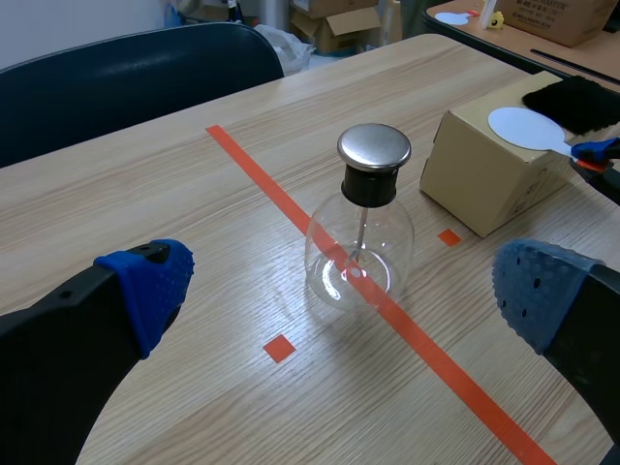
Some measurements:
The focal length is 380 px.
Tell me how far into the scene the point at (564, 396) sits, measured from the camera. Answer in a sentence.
I'd say 301 mm.

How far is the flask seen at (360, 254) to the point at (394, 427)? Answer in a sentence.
They're about 132 mm apart.

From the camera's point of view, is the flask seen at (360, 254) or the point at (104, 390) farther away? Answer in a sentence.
The farther one is the flask seen at (360, 254).

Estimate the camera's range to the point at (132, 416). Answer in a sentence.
I'd estimate 281 mm.

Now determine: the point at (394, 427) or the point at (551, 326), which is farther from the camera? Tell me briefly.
The point at (394, 427), by depth.

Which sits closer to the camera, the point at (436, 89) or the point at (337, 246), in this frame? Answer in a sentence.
The nearer one is the point at (337, 246).

